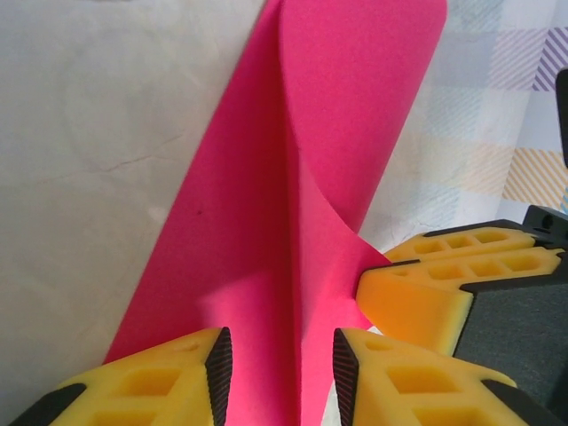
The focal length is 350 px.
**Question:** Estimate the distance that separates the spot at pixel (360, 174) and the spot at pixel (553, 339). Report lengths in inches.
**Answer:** Just about 3.2 inches.

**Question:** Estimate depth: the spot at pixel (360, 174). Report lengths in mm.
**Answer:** The spot at pixel (360, 174) sits about 140 millimeters away.

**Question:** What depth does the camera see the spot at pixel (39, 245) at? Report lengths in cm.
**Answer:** The depth is 5.8 centimeters.

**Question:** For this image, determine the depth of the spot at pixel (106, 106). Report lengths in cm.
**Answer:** Roughly 6.0 centimeters from the viewpoint.

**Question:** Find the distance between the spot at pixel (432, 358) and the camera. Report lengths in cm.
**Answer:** Its depth is about 7.2 centimeters.

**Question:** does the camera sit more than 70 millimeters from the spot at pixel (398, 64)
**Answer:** yes

